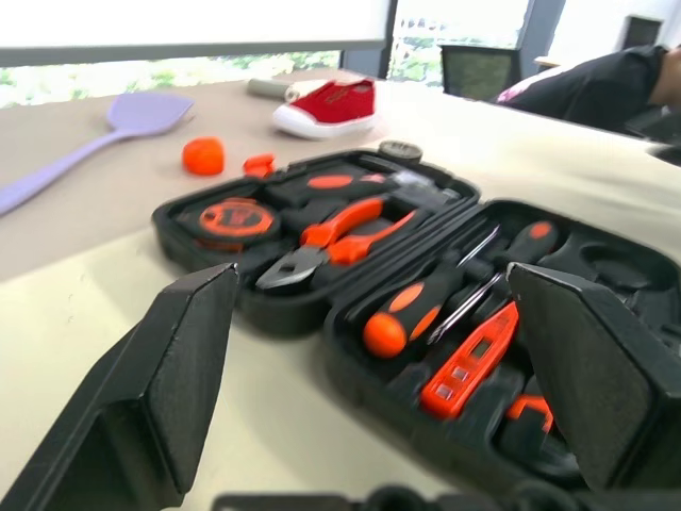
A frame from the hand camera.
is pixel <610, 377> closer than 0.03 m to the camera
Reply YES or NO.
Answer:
NO
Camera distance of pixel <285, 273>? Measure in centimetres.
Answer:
22.8 cm
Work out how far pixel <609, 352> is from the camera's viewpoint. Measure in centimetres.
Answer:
6.7 cm
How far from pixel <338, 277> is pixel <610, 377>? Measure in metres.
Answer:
0.160 m
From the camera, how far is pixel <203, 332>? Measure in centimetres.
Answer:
7.8 cm
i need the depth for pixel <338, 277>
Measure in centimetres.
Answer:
22.0 cm
